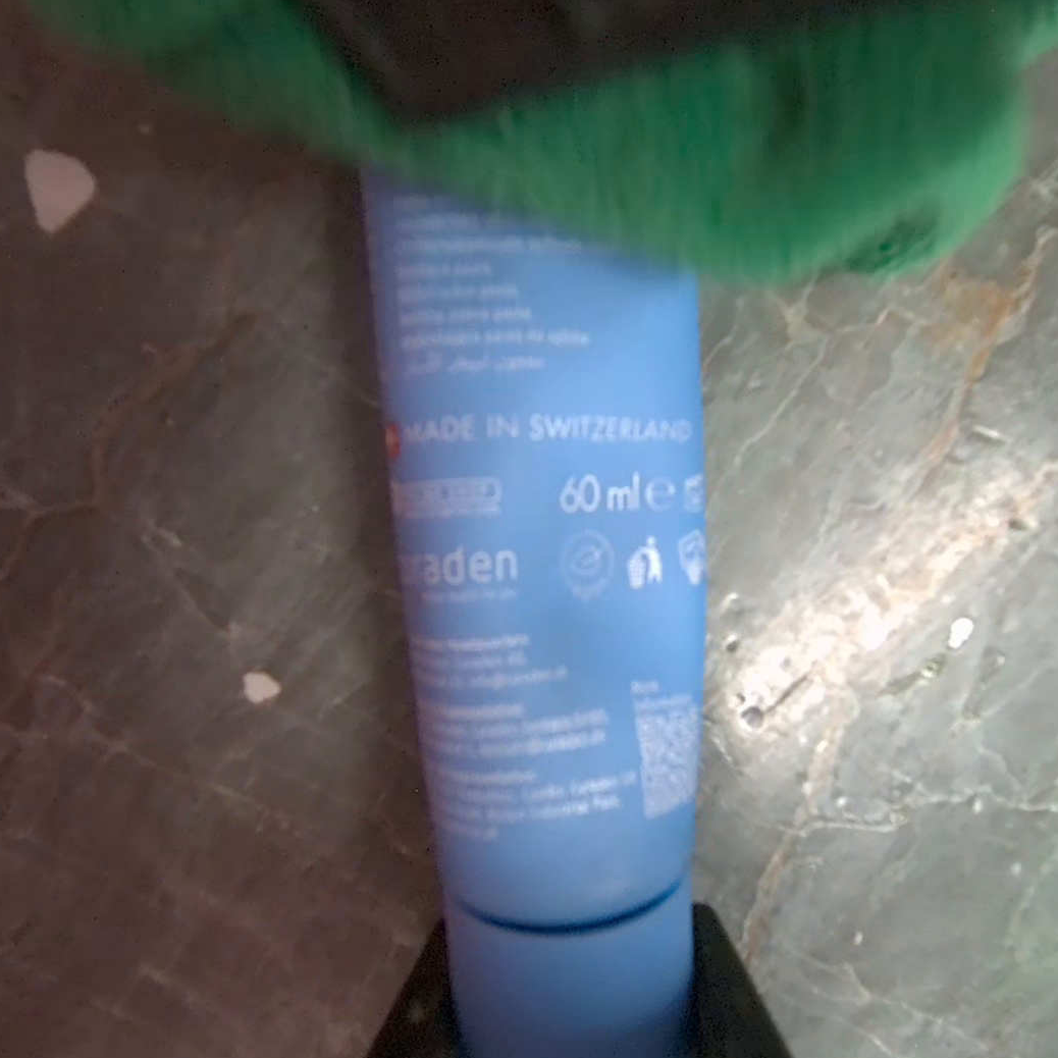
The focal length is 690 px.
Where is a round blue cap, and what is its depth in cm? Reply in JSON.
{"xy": [571, 1007], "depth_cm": 6.9}
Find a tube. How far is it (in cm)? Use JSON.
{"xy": [591, 760], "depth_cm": 6.9}
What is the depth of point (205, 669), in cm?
9.3
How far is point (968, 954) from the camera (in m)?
0.10
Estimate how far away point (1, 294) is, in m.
0.09
